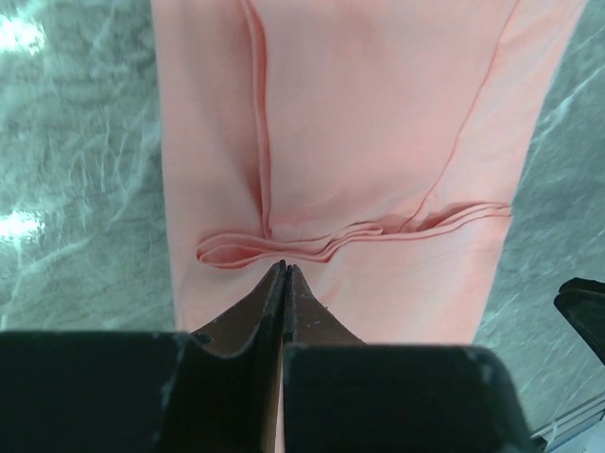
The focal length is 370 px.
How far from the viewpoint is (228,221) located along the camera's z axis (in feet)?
0.596

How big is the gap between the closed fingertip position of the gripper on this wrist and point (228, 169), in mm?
58

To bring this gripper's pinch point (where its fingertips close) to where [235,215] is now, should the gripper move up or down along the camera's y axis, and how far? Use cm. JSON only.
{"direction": "up", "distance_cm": 2.4}

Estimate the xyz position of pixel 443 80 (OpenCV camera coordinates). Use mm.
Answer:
(79, -83, 204)

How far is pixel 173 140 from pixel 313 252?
0.092 meters

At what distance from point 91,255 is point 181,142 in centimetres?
6.5

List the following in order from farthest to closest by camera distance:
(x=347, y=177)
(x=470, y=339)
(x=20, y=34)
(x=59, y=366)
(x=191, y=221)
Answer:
(x=470, y=339)
(x=347, y=177)
(x=191, y=221)
(x=20, y=34)
(x=59, y=366)

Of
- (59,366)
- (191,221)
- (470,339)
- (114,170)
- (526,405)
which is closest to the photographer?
(59,366)

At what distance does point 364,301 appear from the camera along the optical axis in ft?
0.807

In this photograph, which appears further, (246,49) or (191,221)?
(191,221)

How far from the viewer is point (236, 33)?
15.1cm

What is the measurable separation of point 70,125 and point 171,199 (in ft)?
0.158

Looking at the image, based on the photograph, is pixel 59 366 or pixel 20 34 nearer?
pixel 59 366

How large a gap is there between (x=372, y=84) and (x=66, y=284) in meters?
0.174

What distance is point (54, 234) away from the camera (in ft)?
0.505

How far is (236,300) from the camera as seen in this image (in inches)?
7.91

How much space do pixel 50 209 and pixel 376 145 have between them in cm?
15.8

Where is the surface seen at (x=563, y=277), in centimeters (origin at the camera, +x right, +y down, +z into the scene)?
(27.0, 5.0, 37.6)

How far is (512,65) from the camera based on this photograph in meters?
0.220

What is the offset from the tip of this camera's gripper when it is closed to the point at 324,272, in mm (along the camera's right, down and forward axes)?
(19, 7, 65)

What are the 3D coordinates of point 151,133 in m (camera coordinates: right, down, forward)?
(-0.063, -0.040, 0.156)

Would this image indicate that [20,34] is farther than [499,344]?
No

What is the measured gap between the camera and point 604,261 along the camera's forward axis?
1.326 feet

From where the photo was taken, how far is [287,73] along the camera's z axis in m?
0.167

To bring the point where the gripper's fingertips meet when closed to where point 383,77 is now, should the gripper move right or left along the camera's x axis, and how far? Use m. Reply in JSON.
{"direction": "right", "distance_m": 0.048}

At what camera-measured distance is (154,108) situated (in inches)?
6.00
